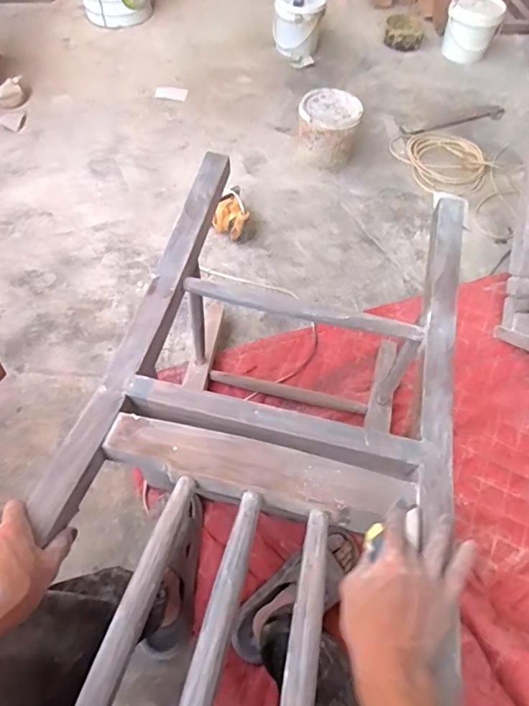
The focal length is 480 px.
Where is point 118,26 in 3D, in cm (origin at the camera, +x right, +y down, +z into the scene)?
(-58.5, -130.6, 192.5)

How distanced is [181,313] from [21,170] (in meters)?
0.817

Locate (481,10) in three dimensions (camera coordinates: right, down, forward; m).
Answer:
(0.827, -1.306, 1.837)

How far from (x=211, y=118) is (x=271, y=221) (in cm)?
54.1

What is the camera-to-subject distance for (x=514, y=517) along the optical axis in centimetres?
104.0

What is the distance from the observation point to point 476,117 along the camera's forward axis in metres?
1.798

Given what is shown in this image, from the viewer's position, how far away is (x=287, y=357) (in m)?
1.182

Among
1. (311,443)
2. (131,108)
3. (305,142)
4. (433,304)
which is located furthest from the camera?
(131,108)

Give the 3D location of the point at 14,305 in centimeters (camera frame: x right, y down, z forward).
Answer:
(-66.5, -12.7, 127.9)

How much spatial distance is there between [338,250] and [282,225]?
19.5cm

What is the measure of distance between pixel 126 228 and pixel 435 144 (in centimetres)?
108.5

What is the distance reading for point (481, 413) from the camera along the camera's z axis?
1.116 m

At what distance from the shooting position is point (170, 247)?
2.441 feet

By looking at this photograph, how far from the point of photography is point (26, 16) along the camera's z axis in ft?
6.493

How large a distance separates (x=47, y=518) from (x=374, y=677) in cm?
34.2

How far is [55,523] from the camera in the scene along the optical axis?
501 mm

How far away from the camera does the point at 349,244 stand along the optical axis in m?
1.412

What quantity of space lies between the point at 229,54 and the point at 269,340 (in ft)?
4.382

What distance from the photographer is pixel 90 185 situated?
4.895 feet

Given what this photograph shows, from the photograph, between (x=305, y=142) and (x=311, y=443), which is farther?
(x=305, y=142)

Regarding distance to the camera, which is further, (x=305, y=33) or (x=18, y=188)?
(x=305, y=33)

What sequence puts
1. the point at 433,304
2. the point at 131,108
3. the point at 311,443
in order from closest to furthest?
1. the point at 311,443
2. the point at 433,304
3. the point at 131,108
